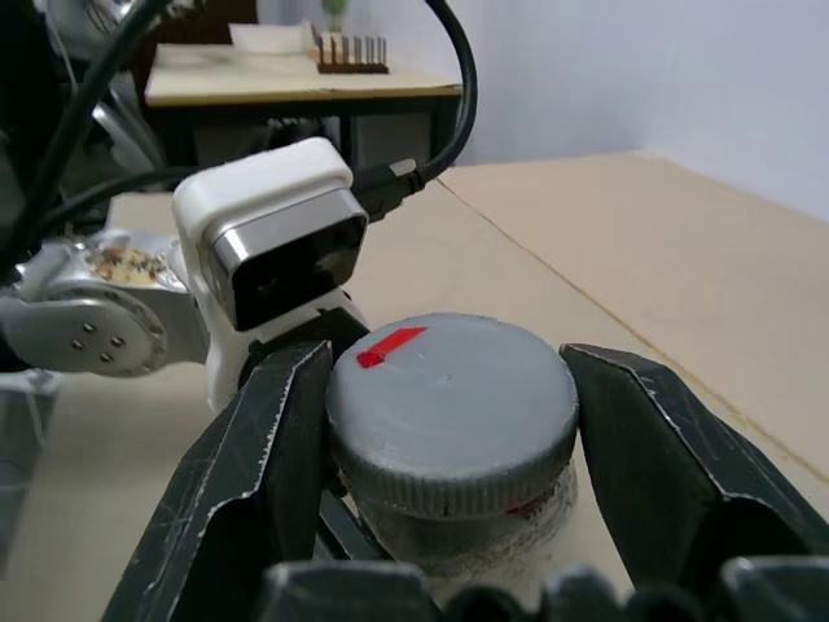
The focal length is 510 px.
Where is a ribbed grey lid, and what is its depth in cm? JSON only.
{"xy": [454, 403], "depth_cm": 9.1}
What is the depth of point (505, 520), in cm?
8.5
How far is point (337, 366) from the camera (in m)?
0.103
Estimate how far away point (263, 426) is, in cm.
6.8
